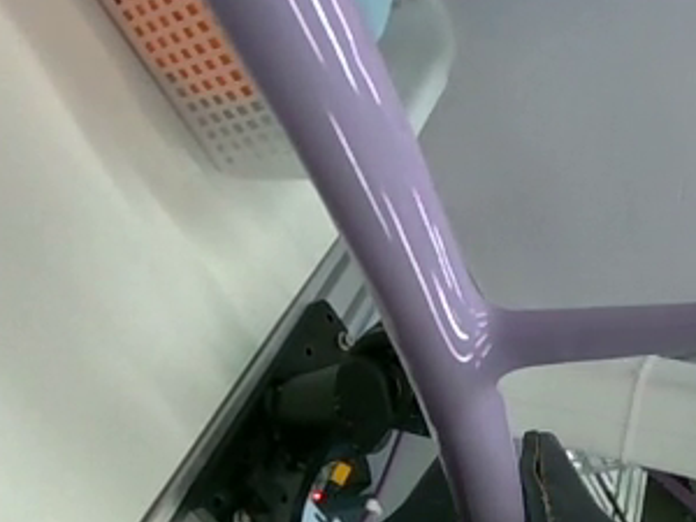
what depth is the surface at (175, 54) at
From where the picture was taken, the surface at (175, 54) is about 0.570m away.
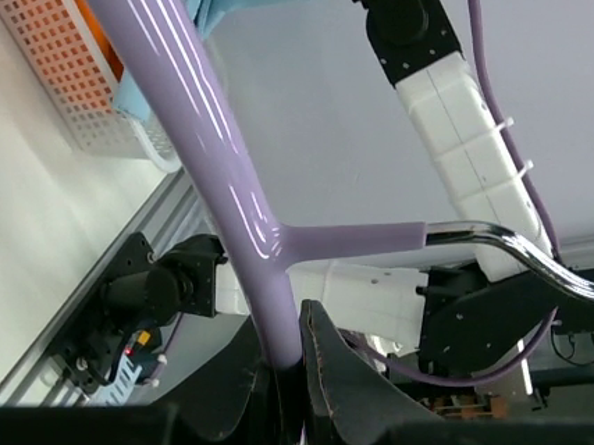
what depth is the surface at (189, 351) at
From where the picture was taken, the surface at (189, 351) is about 0.719m away.
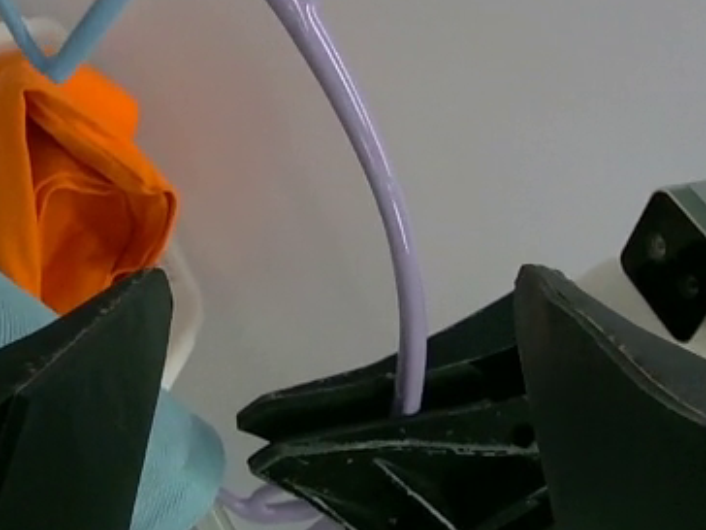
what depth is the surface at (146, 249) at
From where the picture was taken, the surface at (146, 249) is about 0.612m away.
